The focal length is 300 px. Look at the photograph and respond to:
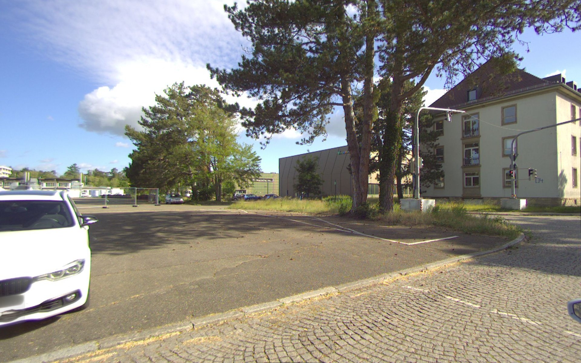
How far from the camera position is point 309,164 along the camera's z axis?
45.4 m

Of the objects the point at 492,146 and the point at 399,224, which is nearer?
the point at 399,224

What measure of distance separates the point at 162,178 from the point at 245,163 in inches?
526

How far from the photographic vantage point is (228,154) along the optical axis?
150ft

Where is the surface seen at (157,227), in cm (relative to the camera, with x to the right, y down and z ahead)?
(-465, 144, 1028)

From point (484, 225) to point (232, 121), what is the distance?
41.7 meters

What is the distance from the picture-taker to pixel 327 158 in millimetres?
60813

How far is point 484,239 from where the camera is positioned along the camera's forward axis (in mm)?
8865

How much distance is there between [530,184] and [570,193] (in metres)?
5.47

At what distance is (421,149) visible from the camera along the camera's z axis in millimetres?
40706

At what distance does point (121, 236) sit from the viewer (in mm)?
8710

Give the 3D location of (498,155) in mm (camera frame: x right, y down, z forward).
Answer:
(24022, -3108, 34756)

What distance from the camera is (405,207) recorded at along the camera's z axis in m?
15.9

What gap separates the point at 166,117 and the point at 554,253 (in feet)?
155

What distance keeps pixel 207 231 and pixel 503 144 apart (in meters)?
37.5

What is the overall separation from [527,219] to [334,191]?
33416 millimetres

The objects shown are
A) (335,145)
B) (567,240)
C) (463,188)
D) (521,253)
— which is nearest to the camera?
(521,253)

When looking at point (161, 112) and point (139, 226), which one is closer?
point (139, 226)

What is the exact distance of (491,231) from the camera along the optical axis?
10.00 m

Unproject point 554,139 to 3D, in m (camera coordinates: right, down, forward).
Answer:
(26.98, -4.36, 30.75)

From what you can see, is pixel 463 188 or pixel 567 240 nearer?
pixel 567 240

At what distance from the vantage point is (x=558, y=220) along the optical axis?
1507 centimetres

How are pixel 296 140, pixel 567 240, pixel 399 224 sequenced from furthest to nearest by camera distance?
pixel 296 140 → pixel 399 224 → pixel 567 240
